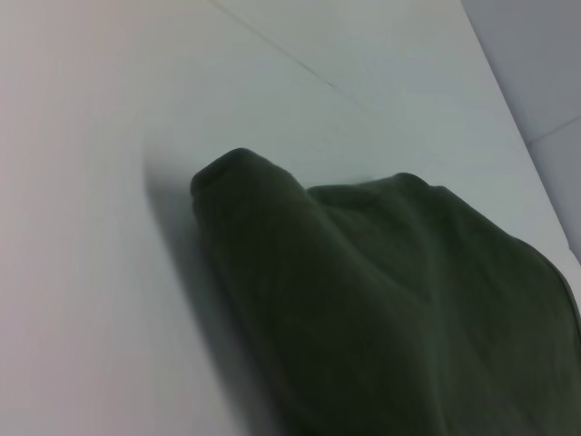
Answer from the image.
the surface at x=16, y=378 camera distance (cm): 15
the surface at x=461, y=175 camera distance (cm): 55
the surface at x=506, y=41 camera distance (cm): 95
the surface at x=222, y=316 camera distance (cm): 21
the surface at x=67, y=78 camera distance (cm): 21
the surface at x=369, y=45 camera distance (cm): 52
